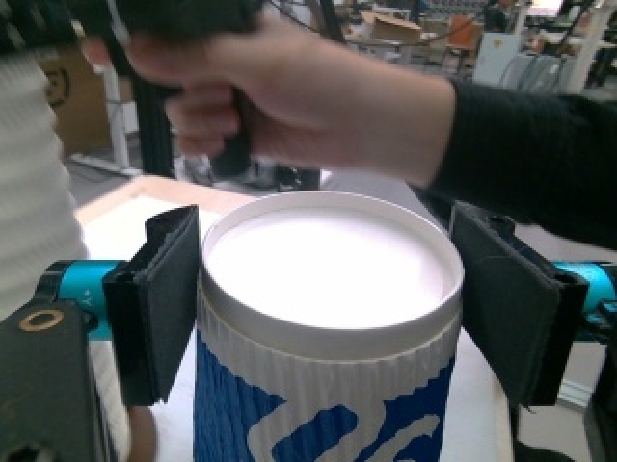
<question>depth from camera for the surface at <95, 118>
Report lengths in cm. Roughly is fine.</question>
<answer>248cm</answer>
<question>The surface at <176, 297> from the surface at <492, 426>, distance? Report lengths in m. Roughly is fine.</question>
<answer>0.34m</answer>
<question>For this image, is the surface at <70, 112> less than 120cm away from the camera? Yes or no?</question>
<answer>No</answer>
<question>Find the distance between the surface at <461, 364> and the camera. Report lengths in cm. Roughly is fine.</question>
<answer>39cm</answer>
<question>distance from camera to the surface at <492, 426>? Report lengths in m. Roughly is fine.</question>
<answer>0.34m</answer>
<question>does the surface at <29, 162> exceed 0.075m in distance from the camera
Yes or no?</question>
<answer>Yes</answer>
